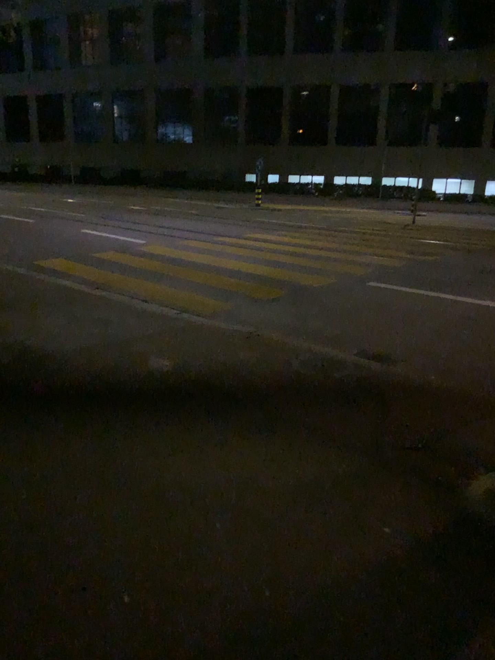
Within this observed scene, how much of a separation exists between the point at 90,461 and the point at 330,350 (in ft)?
8.72

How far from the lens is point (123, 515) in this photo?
2.44m

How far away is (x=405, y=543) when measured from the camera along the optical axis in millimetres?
2268

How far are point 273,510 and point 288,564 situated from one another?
37 centimetres

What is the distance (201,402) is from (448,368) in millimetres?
2153

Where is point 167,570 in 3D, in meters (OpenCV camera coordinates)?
(-0.30, 0.95, 2.11)

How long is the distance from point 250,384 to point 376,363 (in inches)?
47.7

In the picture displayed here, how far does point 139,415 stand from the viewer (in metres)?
3.58

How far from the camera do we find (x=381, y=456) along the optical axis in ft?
9.91

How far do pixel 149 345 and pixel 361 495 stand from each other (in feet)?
9.26

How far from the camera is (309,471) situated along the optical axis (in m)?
2.85

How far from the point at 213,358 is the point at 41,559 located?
2663 mm

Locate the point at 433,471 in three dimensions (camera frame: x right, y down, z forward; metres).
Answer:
(0.97, 0.78, 2.85)

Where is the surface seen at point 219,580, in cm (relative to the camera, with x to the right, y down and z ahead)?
(-10, 97, 206)

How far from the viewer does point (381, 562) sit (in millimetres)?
2162

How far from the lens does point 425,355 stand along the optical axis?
493 centimetres

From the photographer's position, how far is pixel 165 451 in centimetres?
307

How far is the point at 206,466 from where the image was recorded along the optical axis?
2.90 meters

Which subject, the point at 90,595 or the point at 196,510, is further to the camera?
the point at 196,510
